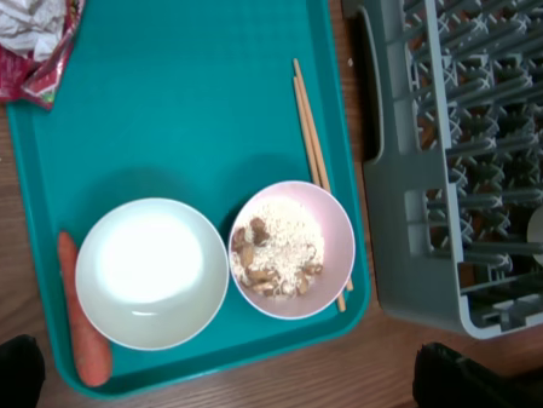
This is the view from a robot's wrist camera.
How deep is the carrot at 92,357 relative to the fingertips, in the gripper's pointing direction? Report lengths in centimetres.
~16.4 cm
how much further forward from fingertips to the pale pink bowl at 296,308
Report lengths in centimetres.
~21.5 cm
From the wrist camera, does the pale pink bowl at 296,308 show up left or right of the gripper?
right
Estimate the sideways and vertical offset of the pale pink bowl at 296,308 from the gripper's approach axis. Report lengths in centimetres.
6.1 cm right, then 15.8 cm down
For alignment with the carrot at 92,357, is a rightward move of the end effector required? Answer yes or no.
no
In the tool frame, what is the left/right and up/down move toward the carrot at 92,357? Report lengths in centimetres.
11.1 cm left, then 16.7 cm down
